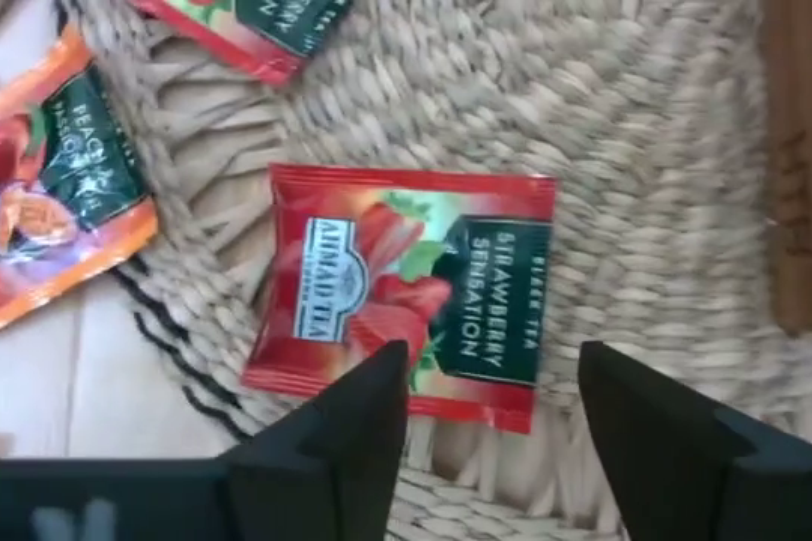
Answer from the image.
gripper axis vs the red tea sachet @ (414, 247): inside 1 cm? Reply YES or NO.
NO.

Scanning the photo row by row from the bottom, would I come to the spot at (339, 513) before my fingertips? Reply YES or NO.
YES.

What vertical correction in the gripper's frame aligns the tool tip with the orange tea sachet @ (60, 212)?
Up by 2.3 cm.

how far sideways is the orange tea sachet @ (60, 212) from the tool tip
Left by 12.1 cm.

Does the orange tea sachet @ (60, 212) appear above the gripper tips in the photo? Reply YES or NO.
YES.

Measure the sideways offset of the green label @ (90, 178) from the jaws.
Left by 11.1 cm.

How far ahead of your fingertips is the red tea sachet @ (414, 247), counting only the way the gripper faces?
~2.5 cm.

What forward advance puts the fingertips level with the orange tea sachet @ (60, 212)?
~3.8 cm.

